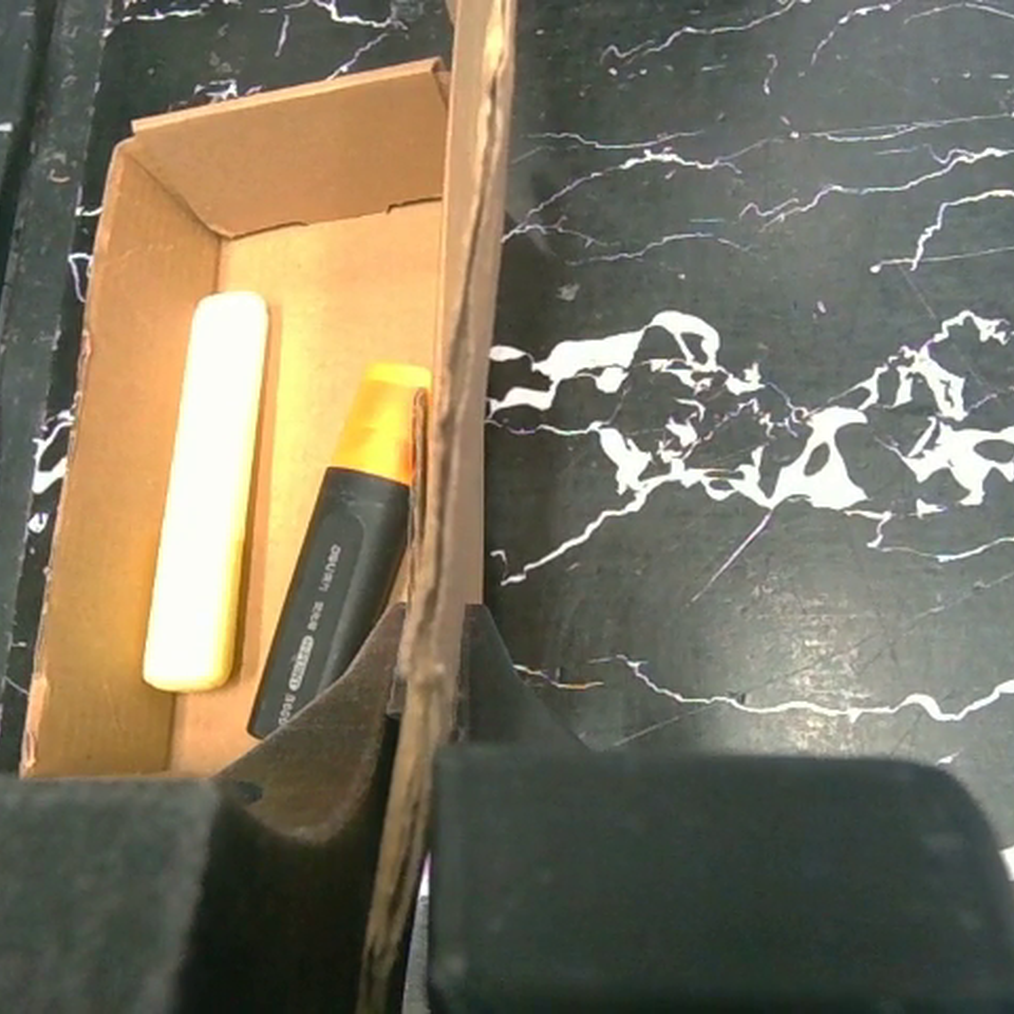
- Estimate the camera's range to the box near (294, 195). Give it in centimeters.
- Looks like 27.1 cm.
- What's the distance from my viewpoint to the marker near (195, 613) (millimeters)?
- Close to 244 mm.
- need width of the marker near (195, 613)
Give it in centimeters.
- Best guess: 2.2 cm.
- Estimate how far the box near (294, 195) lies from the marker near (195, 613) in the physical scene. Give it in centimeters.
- 12.6 cm or so.
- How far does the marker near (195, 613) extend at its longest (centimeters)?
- It comes to about 11.7 cm.
